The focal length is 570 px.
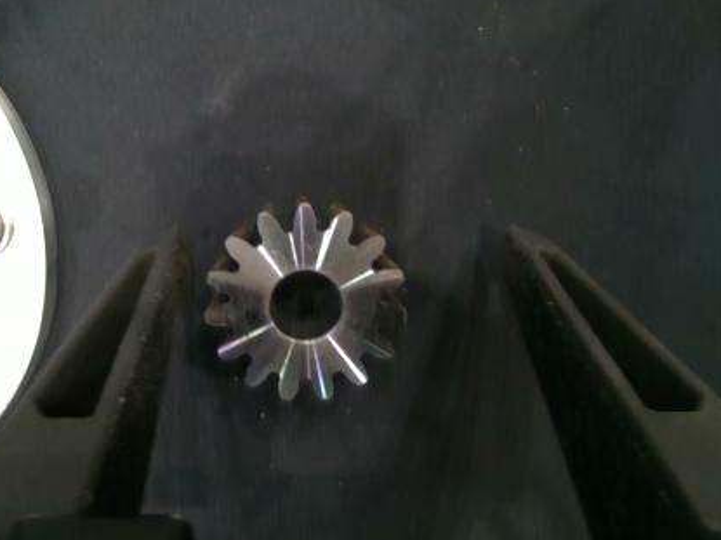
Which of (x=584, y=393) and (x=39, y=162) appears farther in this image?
(x=39, y=162)

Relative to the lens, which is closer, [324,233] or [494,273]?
[324,233]

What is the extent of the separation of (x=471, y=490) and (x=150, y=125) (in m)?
0.125

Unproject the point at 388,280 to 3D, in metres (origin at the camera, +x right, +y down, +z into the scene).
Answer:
(0.006, 0.002, 0.125)

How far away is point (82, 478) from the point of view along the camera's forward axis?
2.56 inches

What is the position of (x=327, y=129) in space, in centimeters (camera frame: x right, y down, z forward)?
(-0.8, -3.3, 13.4)

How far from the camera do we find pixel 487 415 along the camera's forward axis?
0.498ft

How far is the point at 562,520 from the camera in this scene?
160 mm

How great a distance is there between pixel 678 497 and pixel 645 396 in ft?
0.073

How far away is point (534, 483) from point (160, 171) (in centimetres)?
12.7

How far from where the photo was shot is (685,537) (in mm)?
71

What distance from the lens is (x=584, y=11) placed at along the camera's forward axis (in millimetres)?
137

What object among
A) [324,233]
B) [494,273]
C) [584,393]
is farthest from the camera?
[494,273]

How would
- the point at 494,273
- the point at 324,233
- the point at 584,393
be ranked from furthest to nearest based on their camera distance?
the point at 494,273 → the point at 324,233 → the point at 584,393

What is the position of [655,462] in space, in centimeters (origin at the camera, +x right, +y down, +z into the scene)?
(3.7, 2.4, 7.6)

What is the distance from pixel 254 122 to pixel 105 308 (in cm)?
5.9

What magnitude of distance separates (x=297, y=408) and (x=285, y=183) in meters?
0.058

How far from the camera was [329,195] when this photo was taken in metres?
0.137

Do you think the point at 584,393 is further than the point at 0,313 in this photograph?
No

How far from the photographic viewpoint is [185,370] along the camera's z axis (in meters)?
0.140

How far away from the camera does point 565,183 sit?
0.469 feet

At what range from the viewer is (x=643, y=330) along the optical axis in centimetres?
9.8

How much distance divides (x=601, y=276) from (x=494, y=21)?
67mm
